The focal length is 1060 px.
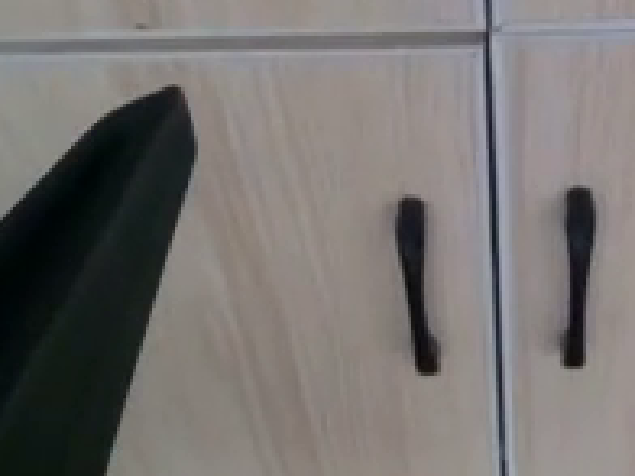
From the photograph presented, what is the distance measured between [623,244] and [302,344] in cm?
17.5

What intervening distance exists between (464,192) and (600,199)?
2.34 inches

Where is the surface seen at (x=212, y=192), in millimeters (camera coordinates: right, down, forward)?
(-42, -19, 459)

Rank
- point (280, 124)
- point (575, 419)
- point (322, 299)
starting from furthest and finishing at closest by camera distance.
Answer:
point (575, 419) → point (322, 299) → point (280, 124)

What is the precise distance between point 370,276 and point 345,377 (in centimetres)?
9.8

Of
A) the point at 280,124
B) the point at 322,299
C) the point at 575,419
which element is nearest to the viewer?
the point at 280,124

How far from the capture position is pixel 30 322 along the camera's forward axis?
0.090 metres

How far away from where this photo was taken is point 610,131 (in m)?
0.413

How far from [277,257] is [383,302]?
0.060 m

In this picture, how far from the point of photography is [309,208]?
18.30 inches

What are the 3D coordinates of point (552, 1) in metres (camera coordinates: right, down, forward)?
(0.082, -0.083, 0.362)

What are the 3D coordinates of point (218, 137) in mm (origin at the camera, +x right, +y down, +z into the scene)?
(-37, -40, 432)

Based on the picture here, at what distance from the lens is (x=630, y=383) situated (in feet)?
1.871

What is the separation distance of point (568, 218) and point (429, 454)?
24.9 cm

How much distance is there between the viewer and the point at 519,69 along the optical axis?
1.277 feet

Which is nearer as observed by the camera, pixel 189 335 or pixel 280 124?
pixel 280 124

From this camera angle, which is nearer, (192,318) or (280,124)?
(280,124)

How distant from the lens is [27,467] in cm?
8.4

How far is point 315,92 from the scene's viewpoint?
16.01 inches

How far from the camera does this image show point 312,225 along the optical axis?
1.553ft

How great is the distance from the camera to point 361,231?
47.6cm

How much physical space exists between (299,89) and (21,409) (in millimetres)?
329
